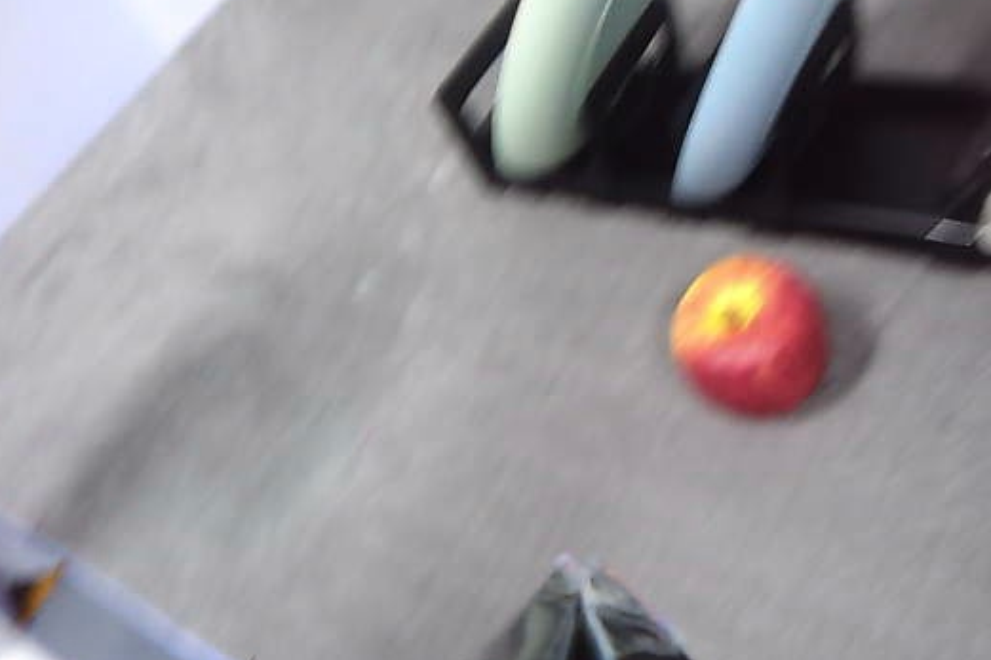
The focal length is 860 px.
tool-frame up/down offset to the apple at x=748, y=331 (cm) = down 2.6
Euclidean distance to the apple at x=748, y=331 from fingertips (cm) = 26.2
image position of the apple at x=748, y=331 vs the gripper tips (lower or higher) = higher
